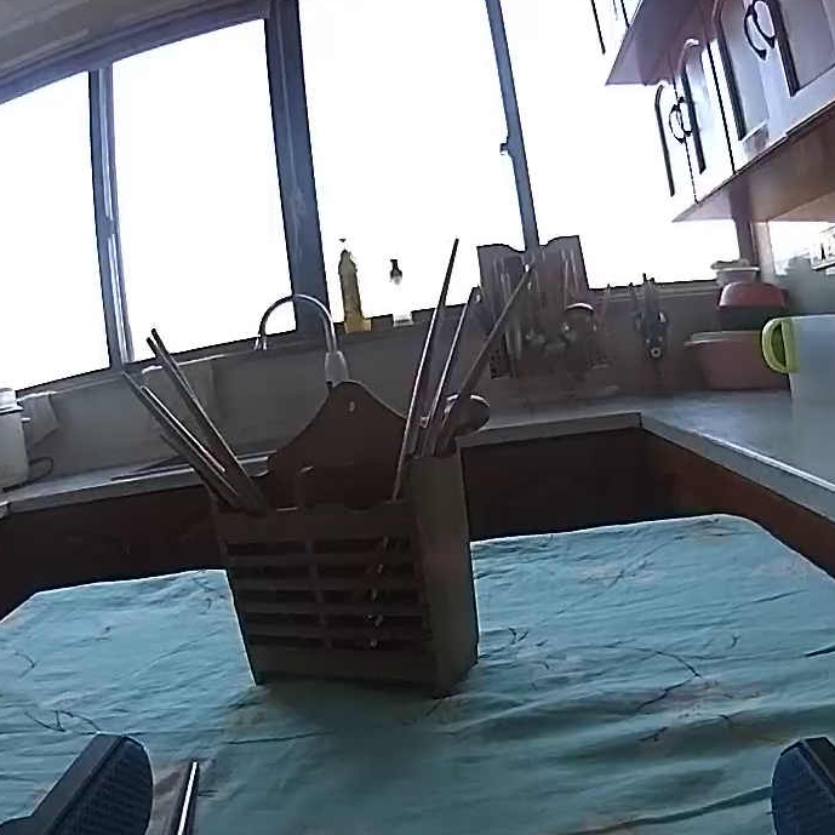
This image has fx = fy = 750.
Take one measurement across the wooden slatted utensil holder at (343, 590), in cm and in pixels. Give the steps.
Physical span ≈ 18.5 cm
Edge pixels: (327, 396), (358, 681)
Span in pixels = √((358 - 327)² + (681 - 396)²) = 287 px
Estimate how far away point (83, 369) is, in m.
2.171
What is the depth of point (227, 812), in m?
0.320
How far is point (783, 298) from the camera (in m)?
1.674
